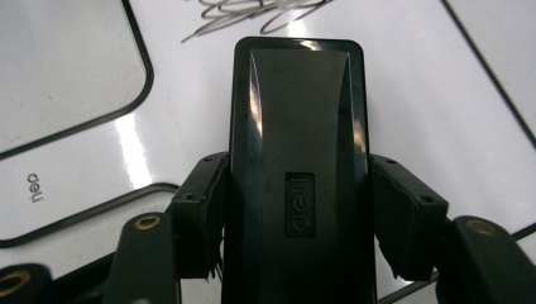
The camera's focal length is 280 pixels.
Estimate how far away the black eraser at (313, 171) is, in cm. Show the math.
Real span ~ 4.1 cm
Edges: (230, 171), (365, 171)
Span in pixels = 365 - 230 = 135 px
Depth = focal length * real span / span in pixels = 280 * 4.1 / 135 = 8.5 cm
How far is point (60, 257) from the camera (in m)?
0.116
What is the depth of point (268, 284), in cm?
7.7
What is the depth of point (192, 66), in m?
0.136
